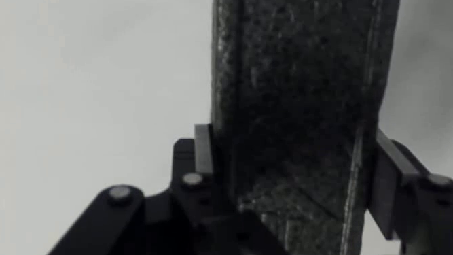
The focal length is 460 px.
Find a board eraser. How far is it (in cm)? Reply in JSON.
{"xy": [304, 9], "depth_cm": 13.3}
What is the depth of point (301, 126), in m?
0.144
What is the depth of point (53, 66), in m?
0.297
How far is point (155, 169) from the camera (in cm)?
28.1
